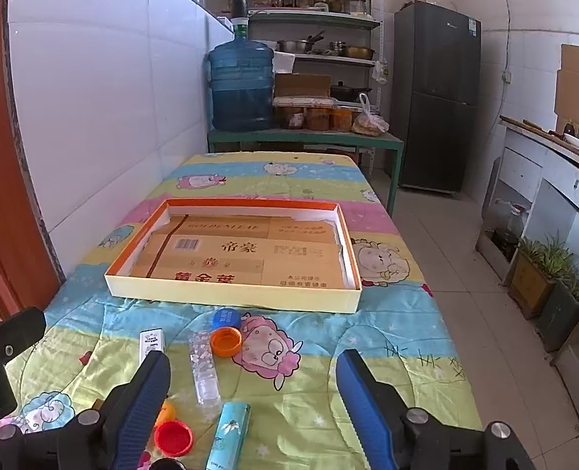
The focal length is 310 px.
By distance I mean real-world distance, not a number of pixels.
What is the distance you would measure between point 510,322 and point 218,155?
52.12 inches

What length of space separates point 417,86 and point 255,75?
1318 mm

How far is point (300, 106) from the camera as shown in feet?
3.991

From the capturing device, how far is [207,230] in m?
0.474

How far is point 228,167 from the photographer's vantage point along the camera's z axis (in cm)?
79.1

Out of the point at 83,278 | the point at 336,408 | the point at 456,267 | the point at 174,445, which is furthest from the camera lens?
the point at 456,267

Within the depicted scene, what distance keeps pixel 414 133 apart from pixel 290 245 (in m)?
1.974

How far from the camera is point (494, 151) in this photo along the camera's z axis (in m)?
1.891

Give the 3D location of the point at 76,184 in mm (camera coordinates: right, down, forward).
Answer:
(-321, -89, 384)

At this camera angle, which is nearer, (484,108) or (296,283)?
(296,283)

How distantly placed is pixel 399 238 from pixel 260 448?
39.9 centimetres

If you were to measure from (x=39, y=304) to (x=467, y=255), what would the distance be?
1757 mm

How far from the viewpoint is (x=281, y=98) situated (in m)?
1.227

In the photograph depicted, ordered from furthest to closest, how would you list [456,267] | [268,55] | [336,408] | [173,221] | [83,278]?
1. [456,267]
2. [268,55]
3. [173,221]
4. [83,278]
5. [336,408]

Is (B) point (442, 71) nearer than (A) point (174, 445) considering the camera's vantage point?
No

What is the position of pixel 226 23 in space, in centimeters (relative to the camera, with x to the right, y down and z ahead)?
(-30.5, -120.7, 140.0)

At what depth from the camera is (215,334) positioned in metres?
0.284

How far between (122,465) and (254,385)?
20.7cm

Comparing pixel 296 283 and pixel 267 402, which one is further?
pixel 296 283

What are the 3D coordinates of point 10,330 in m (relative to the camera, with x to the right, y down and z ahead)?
(-0.129, 0.040, 0.093)

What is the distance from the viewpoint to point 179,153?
86.1 centimetres

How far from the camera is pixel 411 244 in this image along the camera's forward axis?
151.8 centimetres

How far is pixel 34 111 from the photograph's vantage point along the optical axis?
0.880ft
